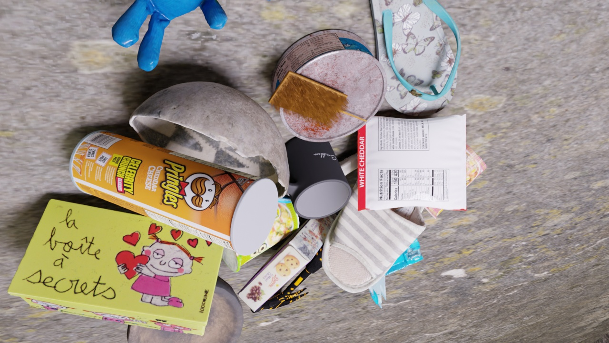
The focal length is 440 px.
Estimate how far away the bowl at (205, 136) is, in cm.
47.5
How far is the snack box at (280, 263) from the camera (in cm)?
68.9
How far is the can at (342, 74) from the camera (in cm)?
51.6
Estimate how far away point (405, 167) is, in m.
0.56
